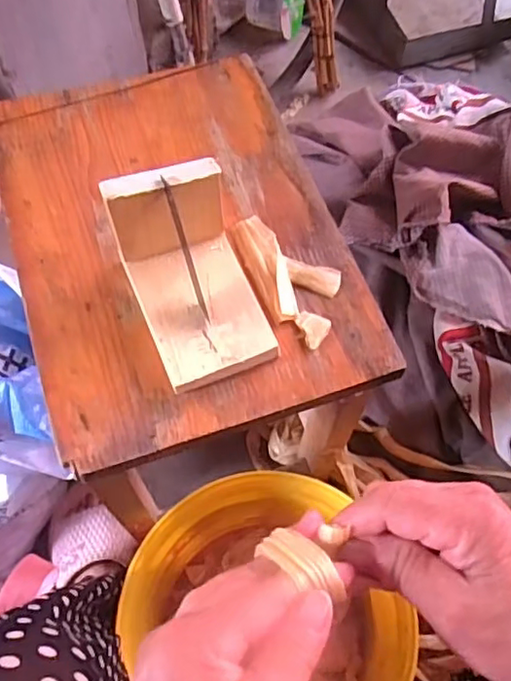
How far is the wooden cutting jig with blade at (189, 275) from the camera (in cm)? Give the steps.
Opposite edges: (153, 169), (221, 380)
True span ≈ 14.5 cm
Apparent span = √((221 - 153)² + (380 - 169)²) = 222 px
Focal length ≈ 610 px
Depth = focal length · true span / apparent span = 610 · 14.5 / 222 = 39.8 cm
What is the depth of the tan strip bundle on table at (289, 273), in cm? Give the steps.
Opposite edges: (233, 225), (333, 297)
True span ≈ 9.1 cm
Apparent span = √((333 - 233)² + (297 - 225)²) = 123 px
Depth = focal length · true span / apparent span = 610 · 9.1 / 123 = 45.1 cm
